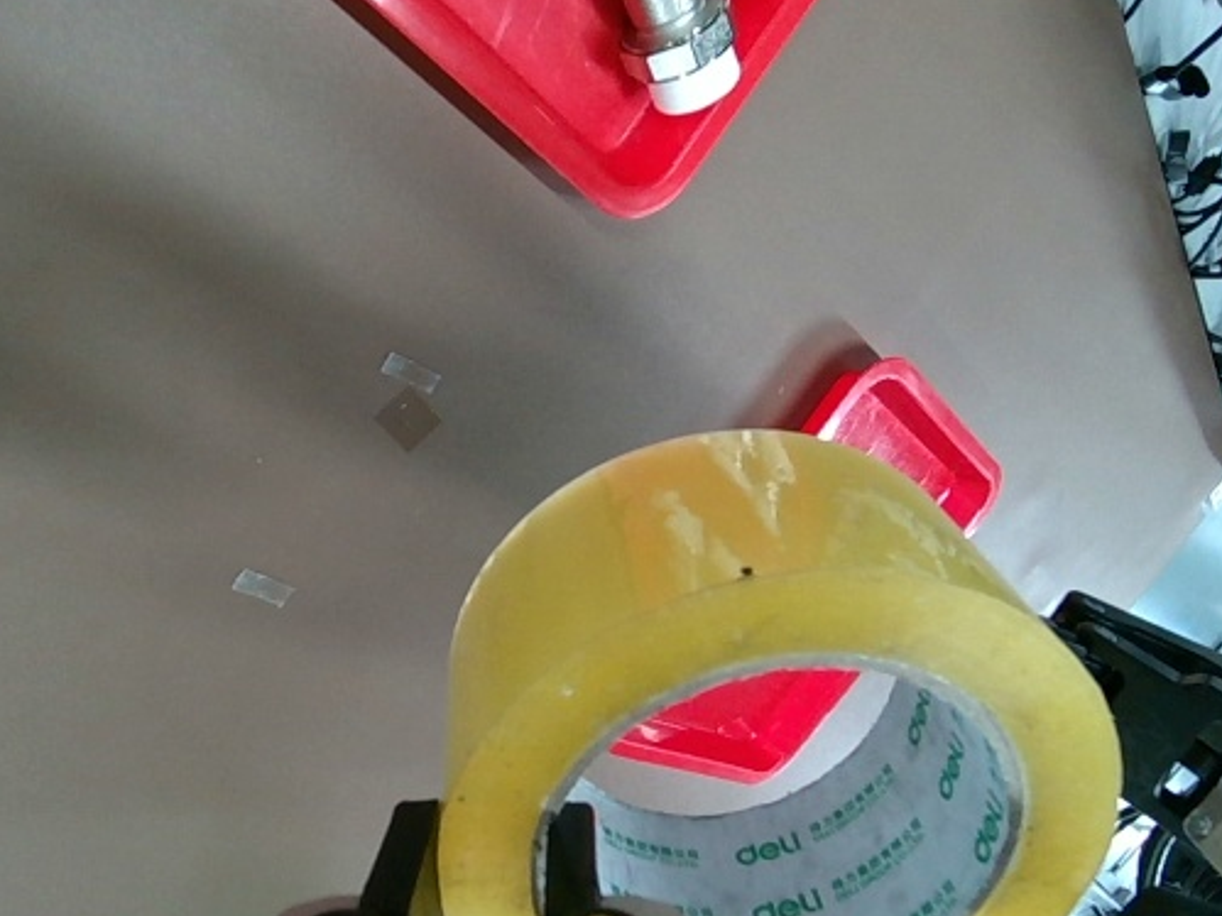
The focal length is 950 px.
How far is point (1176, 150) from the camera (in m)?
0.700
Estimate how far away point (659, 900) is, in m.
0.200
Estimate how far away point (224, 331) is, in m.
0.396
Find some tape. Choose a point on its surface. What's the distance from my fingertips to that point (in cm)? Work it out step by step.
Where the fingertips would meet: at (494, 856), depth ≈ 16.4 cm
Tape: at (701, 562), depth ≈ 13.7 cm
Ahead = object depth − fingertip depth = 13.7 − 16.4 = -2.7 cm
Right of the fingertips ≈ 3.2 cm
Down from the fingertips ≈ -5.3 cm
Distance = √(ahead² + right² + down²) = √((-2.7)² + 3.2² + (-5.3)²) = 6.8 cm
